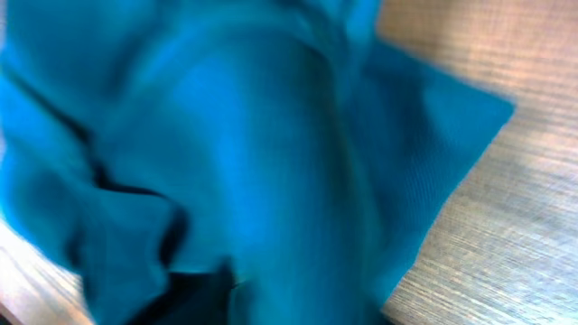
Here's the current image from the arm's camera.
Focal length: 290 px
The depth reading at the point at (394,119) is 11.6 centimetres.
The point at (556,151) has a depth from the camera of 10.0 centimetres.
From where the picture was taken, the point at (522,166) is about 10.5 centimetres away.
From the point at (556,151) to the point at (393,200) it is 5.7 centimetres.
